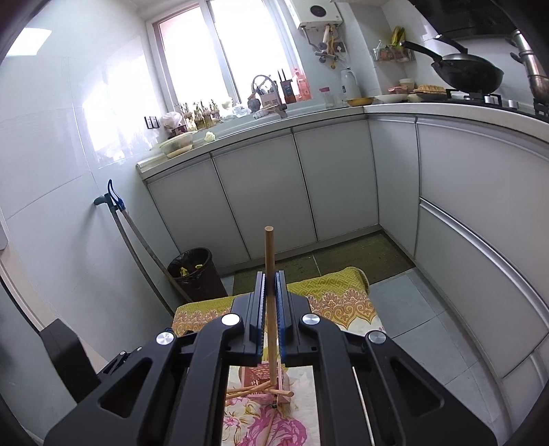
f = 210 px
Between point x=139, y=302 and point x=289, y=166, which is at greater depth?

point x=289, y=166

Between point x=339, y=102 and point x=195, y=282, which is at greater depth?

point x=339, y=102

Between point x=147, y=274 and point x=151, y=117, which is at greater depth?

point x=151, y=117

